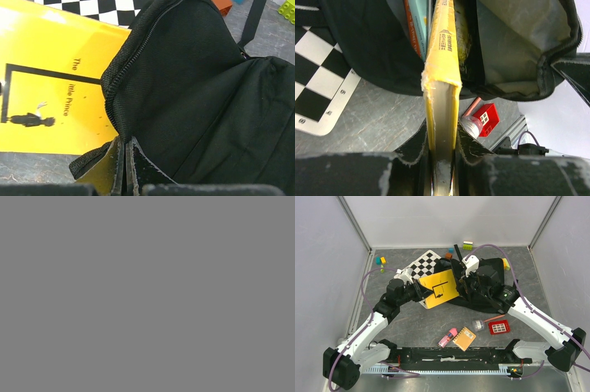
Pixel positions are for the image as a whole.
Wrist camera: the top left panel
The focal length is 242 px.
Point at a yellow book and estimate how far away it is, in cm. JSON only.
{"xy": [32, 91], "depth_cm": 23.2}
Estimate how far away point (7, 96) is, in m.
0.226
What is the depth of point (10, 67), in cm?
21.6
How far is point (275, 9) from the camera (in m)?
0.497
